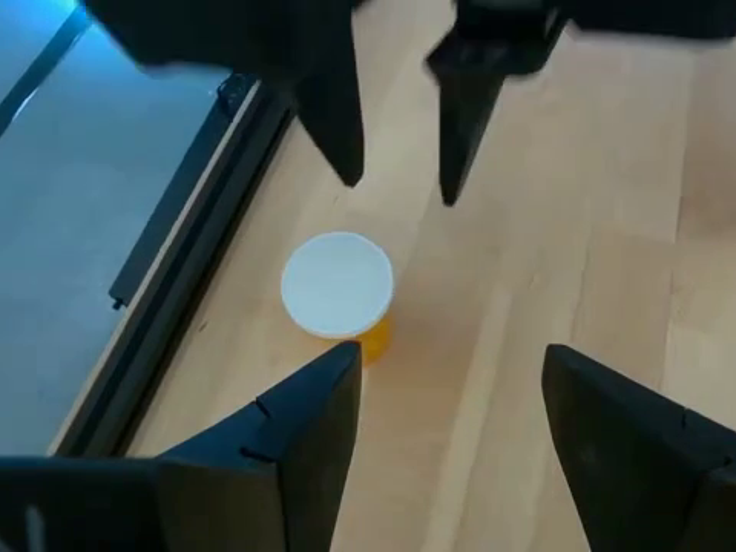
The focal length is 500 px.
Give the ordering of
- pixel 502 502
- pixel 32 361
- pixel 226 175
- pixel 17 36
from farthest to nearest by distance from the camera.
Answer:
1. pixel 17 36
2. pixel 32 361
3. pixel 226 175
4. pixel 502 502

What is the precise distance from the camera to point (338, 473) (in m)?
0.09

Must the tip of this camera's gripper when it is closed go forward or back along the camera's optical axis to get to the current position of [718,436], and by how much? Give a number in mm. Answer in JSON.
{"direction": "back", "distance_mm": 47}

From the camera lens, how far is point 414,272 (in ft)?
0.89

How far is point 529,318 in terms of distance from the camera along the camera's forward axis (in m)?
0.25

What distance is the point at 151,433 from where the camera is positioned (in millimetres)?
248

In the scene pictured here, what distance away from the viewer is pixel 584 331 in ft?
0.81

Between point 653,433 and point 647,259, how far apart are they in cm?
23.2

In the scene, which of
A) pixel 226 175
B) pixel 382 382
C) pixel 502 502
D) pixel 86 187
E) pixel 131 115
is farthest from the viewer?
pixel 131 115

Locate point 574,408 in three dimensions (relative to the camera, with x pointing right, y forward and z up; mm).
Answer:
(37, 85, -24)

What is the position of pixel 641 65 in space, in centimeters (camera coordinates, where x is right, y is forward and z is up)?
(18.4, 31.8, 14.2)

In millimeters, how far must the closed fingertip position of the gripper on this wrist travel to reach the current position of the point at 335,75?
125

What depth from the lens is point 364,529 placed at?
0.726 feet

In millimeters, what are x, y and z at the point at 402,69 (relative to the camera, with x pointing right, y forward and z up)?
(24, 333, 139)

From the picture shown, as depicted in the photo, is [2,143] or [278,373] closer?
[278,373]

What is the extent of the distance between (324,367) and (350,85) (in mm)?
137

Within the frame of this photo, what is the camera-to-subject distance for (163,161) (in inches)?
57.42

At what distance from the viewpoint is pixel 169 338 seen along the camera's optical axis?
26.2 centimetres

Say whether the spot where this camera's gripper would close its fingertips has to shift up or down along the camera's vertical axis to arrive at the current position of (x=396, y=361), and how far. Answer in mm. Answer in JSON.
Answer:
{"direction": "down", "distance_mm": 23}

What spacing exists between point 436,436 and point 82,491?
214 millimetres

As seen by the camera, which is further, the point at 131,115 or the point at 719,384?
the point at 131,115

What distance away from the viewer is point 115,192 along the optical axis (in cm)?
142.8

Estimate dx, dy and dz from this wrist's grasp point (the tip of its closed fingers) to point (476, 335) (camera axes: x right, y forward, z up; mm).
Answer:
(37, 145, -10)

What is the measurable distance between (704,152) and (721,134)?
2.0cm

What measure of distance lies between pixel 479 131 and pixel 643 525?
12.1cm

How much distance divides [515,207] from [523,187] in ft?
0.05

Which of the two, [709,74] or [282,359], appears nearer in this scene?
[282,359]
